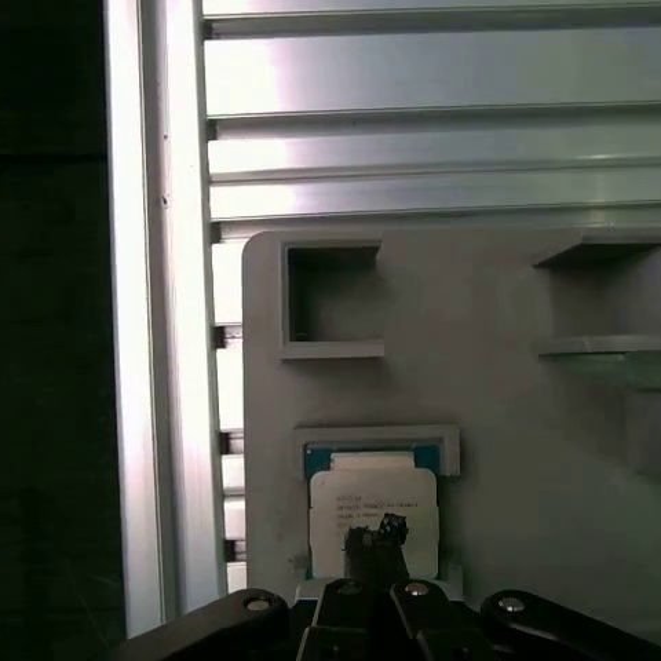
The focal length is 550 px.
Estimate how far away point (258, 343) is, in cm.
20.2
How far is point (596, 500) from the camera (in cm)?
20.1
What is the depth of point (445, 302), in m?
0.203
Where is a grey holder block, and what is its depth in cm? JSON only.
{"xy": [617, 285], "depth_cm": 19.3}
